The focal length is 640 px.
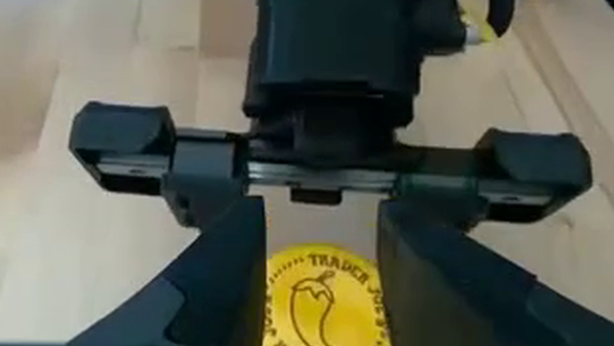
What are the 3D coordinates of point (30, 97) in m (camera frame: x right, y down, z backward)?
(-0.178, -0.048, -0.393)

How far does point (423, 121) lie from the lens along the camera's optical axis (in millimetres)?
413

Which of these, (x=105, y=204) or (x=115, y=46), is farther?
(x=115, y=46)

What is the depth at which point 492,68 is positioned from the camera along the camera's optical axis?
0.46 m

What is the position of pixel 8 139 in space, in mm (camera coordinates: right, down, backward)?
(-179, -20, -368)

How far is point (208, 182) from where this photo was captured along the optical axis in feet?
0.71

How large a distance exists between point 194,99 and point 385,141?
21.0cm

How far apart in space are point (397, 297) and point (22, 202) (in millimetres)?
296

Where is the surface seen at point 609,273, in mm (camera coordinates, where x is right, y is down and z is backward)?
(154, 51, -348)

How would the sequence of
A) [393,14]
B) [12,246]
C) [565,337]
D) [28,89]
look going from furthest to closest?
[28,89] > [12,246] > [393,14] > [565,337]

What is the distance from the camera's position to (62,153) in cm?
36.5

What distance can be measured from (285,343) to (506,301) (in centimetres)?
12.1

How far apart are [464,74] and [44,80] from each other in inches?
11.21

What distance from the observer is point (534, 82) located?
1.474ft

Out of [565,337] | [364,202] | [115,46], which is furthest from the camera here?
[115,46]

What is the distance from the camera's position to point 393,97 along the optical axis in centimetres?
19.4

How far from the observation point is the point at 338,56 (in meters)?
0.19

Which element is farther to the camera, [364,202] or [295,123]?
[364,202]

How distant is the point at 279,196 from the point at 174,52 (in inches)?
5.70

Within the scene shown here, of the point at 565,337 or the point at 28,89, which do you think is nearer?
the point at 565,337

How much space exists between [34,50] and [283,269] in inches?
12.22

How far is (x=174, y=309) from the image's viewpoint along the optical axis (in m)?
0.07

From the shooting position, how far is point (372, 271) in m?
0.20
